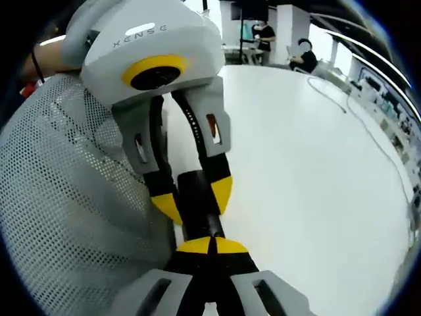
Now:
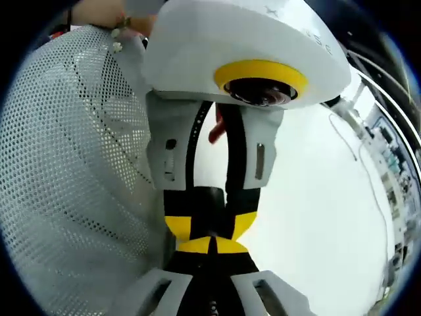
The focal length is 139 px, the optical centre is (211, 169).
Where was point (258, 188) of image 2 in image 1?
[222, 153]
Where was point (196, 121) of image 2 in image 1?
[150, 114]
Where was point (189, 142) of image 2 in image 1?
[150, 132]
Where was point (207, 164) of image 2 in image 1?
[190, 154]
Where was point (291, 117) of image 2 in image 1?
[265, 91]
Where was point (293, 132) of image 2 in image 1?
[270, 103]
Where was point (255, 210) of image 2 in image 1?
[229, 174]
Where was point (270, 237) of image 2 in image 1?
[266, 203]
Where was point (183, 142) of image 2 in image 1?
[145, 133]
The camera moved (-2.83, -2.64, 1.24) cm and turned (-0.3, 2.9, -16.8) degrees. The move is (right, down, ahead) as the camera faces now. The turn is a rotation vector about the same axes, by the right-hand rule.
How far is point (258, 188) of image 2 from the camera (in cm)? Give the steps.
Match in image 1: (222, 153)
Lens distortion: small
Without the rotation = (222, 153) rotated by (0.3, -2.9, 16.8) degrees = (219, 155)
Parallax in x = 219 − 258 = -39 px
Pixels from centre = 219 − 211 = 8 px
Depth = (focal length × move right − pixels from centre × move ahead) ÷ parallax = (139 × (-2.83) − 8 × 1.24) ÷ (-39) = (-393.37 − 9.92) ÷ (-39) = -403.29 ÷ (-39) = 10.3 cm
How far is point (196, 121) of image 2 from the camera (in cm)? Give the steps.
Match in image 1: (150, 114)
Lens distortion: too large to triangulate
Depth ≈ 8.0 cm
